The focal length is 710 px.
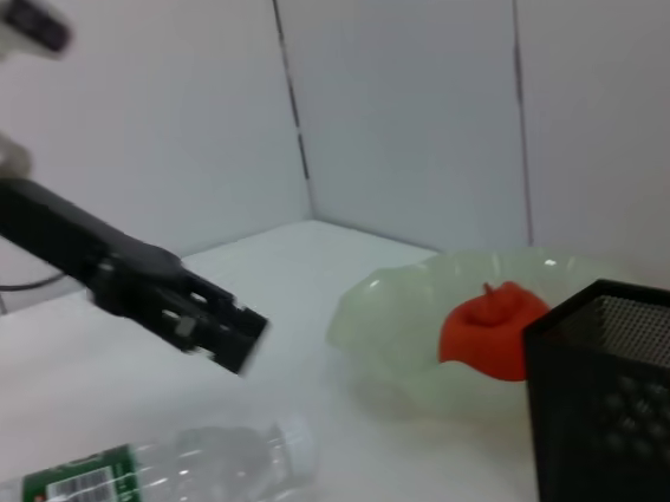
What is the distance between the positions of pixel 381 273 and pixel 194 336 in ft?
0.718

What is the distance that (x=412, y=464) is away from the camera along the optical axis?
0.431 metres

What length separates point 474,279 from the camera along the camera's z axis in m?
0.588

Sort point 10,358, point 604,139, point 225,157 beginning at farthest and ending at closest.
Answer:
point 225,157 > point 10,358 > point 604,139

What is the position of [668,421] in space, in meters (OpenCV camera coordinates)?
(0.137, 0.070, 0.290)

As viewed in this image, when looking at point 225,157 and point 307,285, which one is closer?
point 307,285

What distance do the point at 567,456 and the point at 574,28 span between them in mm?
352

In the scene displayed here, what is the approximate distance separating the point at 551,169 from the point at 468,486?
0.312 meters

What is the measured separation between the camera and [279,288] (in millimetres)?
758

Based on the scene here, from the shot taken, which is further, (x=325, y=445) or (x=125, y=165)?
(x=125, y=165)

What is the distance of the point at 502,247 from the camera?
0.695 m

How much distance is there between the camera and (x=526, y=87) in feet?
1.998

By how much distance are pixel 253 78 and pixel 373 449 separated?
60.0cm

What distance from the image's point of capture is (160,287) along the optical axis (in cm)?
39.2

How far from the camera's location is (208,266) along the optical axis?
0.870m

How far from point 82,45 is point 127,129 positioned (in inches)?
4.00

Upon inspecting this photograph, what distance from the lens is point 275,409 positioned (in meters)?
0.519

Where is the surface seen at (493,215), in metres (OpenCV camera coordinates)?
(0.154, -0.035, 0.693)

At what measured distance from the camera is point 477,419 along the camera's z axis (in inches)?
18.19

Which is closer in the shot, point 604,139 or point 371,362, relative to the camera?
point 371,362

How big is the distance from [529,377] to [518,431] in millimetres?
129

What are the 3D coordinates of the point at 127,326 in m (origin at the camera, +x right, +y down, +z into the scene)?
(-0.207, 0.075, 0.721)

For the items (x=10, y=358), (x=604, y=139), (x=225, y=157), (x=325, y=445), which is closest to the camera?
(x=325, y=445)
